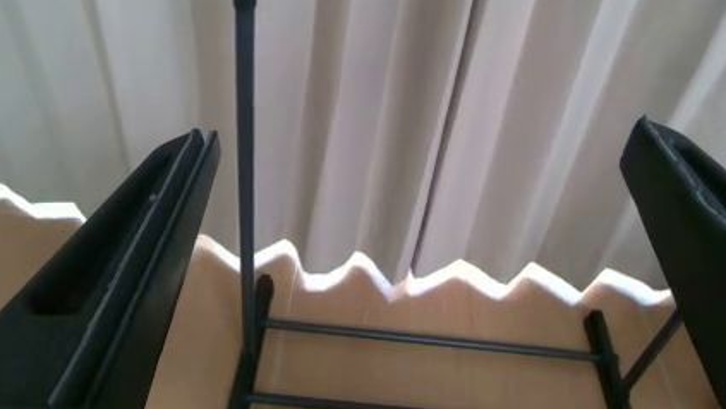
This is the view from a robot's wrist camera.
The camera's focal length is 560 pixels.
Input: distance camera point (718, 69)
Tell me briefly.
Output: Seen from the camera, point (718, 69) lies at a depth of 980 millimetres.
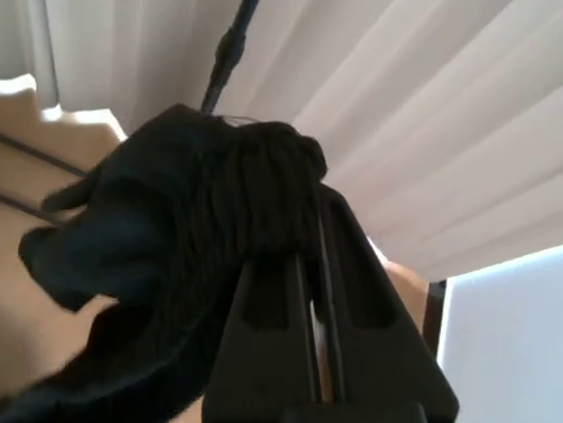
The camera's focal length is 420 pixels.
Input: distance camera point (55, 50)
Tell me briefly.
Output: Seen from the camera, point (55, 50) lies at a depth of 1033 millimetres.
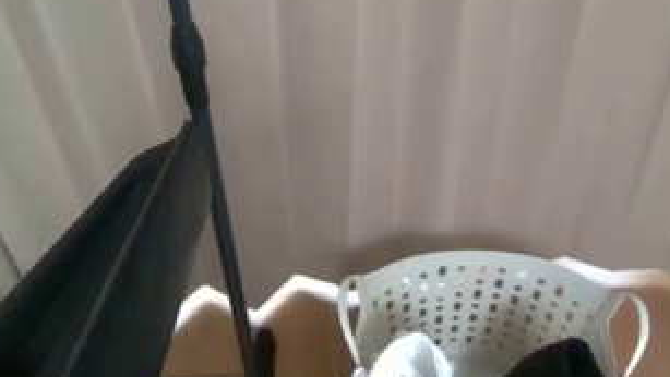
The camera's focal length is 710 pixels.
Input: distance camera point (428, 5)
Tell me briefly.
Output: Seen from the camera, point (428, 5) lies at a depth of 1047 millimetres.
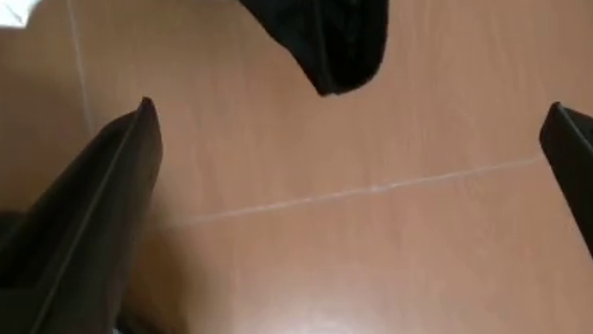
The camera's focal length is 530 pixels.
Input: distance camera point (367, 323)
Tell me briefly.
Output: Seen from the camera, point (367, 323) lies at a depth of 747 millimetres.
